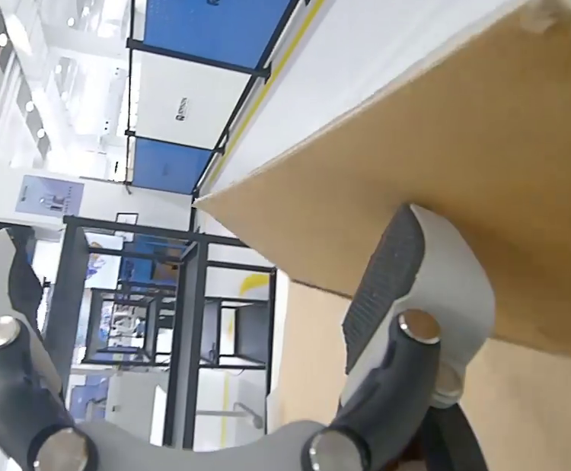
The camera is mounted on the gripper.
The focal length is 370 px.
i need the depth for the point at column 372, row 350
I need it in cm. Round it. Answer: roughly 8 cm
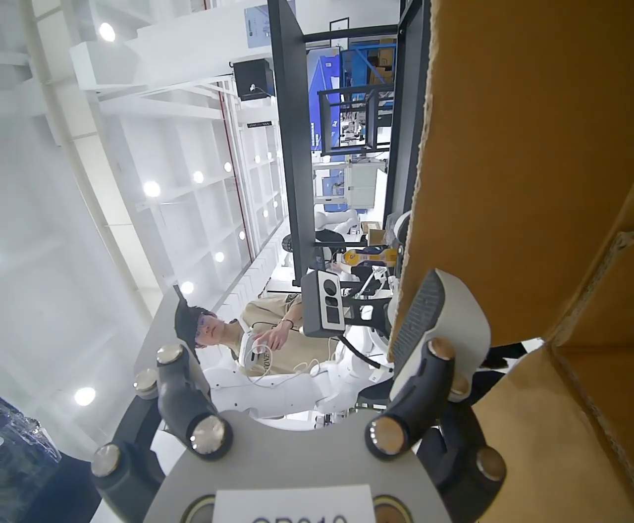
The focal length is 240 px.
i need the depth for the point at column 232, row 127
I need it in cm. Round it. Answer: roughly 462 cm
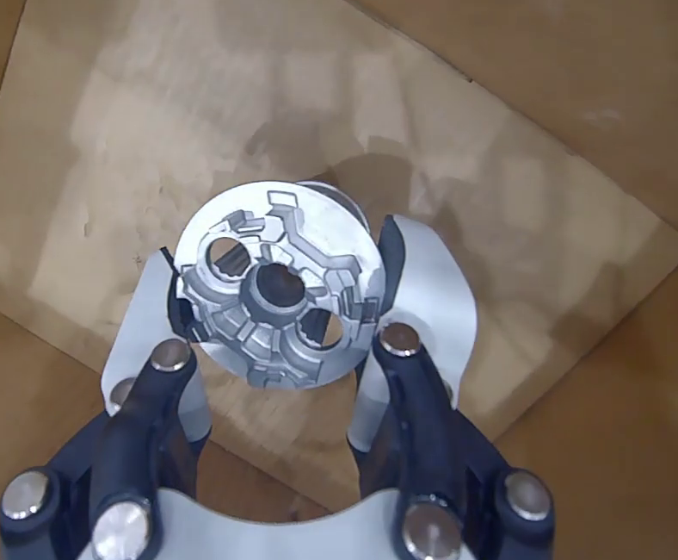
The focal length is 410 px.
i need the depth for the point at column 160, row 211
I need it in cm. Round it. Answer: roughly 19 cm
